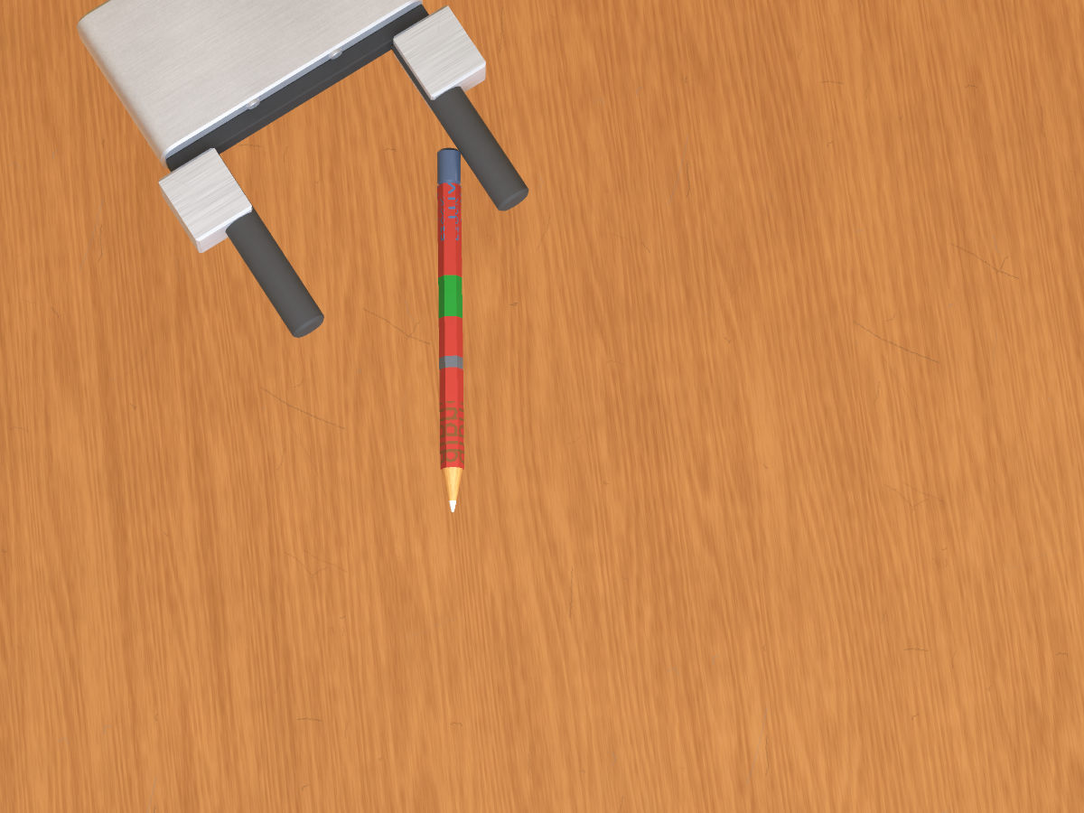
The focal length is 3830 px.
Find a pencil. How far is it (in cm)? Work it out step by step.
Position in the image: (450, 320)
Opposite edges: (448, 148), (452, 511)
Size in pixels = sqrt((452 - 448)^2 + (511 - 148)^2) = 363 px
Physical size: about 12.9 cm
Depth = focal length * physical size / size in pixels = 3830 * 12.9 / 363 = 136.1 cm
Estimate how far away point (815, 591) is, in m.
2.321
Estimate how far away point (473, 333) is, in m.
2.365
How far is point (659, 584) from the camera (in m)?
2.322
